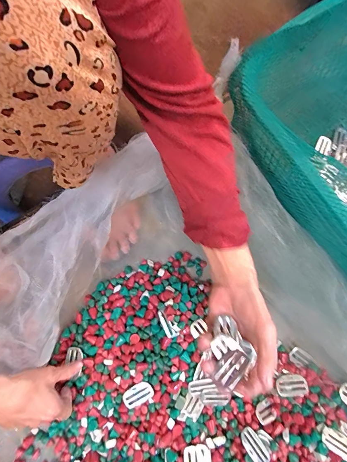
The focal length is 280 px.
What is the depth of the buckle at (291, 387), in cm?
42.4
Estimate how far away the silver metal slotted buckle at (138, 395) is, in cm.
41.9
